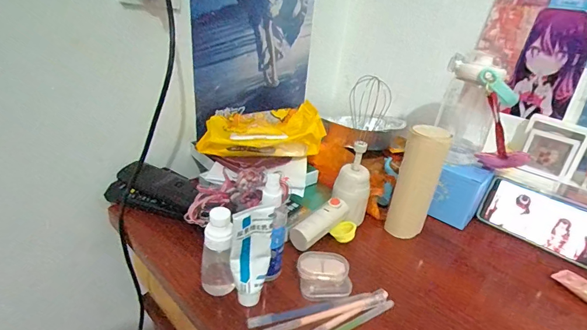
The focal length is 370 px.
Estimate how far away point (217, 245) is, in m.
0.397
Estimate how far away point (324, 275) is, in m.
0.432
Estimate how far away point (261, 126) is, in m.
0.619
